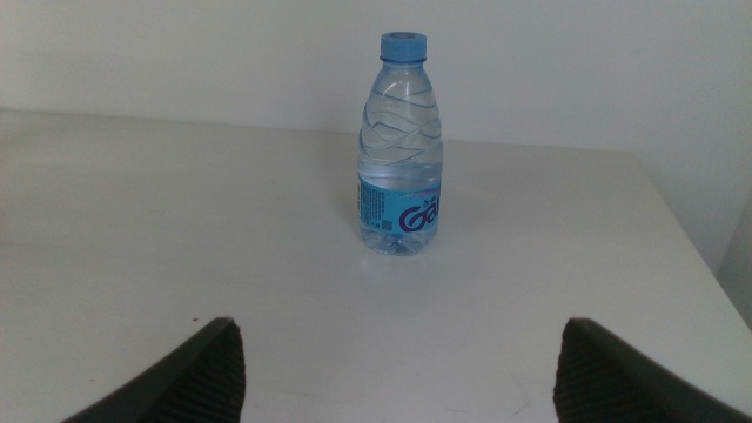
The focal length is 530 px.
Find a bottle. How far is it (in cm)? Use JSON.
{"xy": [401, 158], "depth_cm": 38.1}
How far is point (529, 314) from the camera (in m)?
0.369
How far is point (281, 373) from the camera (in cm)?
32.1
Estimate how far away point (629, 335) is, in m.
0.354
